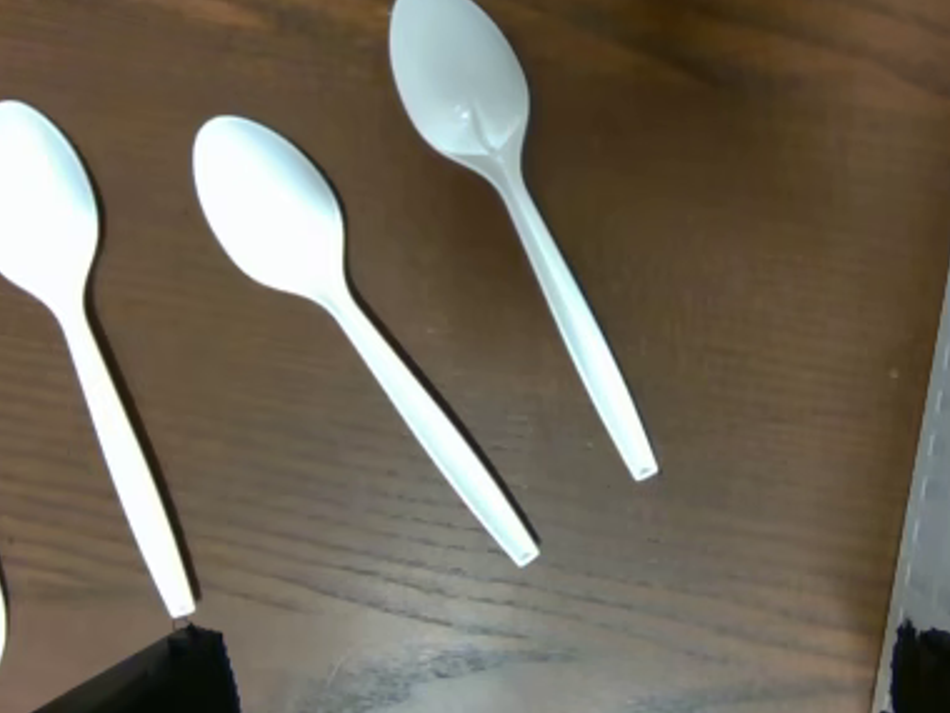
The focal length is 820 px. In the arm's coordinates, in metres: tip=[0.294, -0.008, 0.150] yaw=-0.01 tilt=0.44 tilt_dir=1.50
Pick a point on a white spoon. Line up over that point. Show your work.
White spoon: at (456, 63)
Going straight down, the gripper lands at: (536, 486)
Gap right in the image ≈ -0.026 m
Gap up in the image ≈ 0.131 m
Image right, in the arm's axes = (cos(yaw), sin(yaw)) = (cos(-0.01), sin(-0.01)) = (1.000, -0.010)
Image up, in the arm's axes = (-sin(yaw), cos(yaw)) = (0.010, 1.000)
Move = gap right × image right + gap up × image up = -0.026 × (1.000, -0.010) + 0.131 × (0.010, 1.000) = (-0.025, 0.131) m
Target = tip + move = (0.294, -0.008) + (-0.025, 0.131) = (0.269, 0.123) m
Length of the move = √((-0.025)² + 0.131²) = 0.133 m
Already lined up (within 0.02 m)? 0.133 ≥ 0.02, so no
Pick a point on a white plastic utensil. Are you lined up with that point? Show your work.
White plastic utensil: at (33, 206)
Going straight down, the gripper lands at: (536, 486)
Gap right in the image ≈ -0.157 m
Gap up in the image ≈ 0.085 m
Image right, in the arm's axes = (cos(yaw), sin(yaw)) = (cos(-0.01), sin(-0.01)) = (1.000, -0.010)
Image up, in the arm's axes = (-sin(yaw), cos(yaw)) = (0.010, 1.000)
Move = gap right × image right + gap up × image up = -0.157 × (1.000, -0.010) + 0.085 × (0.010, 1.000) = (-0.156, 0.087) m
Target = tip + move = (0.294, -0.008) + (-0.156, 0.087) = (0.138, 0.079) m
Length of the move = √((-0.156)² + 0.087²) = 0.179 m
Lined up (within 0.02 m)? 0.179 ≥ 0.02, so no
